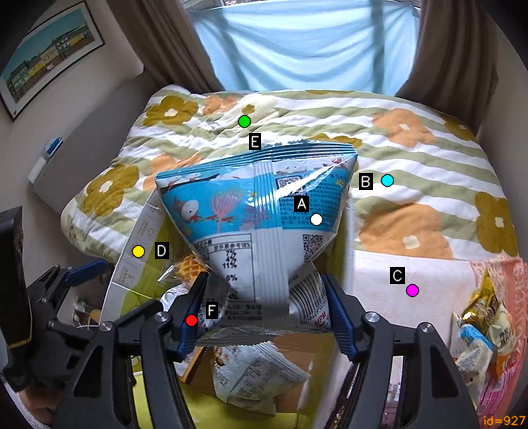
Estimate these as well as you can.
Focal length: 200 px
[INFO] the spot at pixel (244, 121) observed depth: 32.5 inches
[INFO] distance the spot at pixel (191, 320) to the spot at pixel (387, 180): 24.4 inches
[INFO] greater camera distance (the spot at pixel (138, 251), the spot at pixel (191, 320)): the spot at pixel (138, 251)
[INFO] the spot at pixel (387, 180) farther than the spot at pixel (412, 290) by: 11.6 inches
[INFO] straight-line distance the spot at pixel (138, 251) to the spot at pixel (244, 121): 30.8 inches
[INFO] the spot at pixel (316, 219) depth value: 3.2 inches
